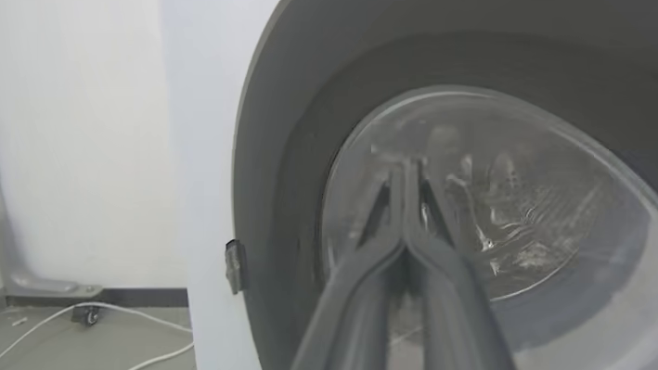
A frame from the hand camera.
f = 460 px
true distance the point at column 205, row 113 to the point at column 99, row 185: 32 inches
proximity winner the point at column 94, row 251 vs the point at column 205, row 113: the point at column 205, row 113
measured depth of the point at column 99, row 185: 45 inches
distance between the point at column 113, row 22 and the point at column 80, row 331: 28 inches
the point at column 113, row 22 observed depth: 39 inches
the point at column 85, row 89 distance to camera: 42 inches
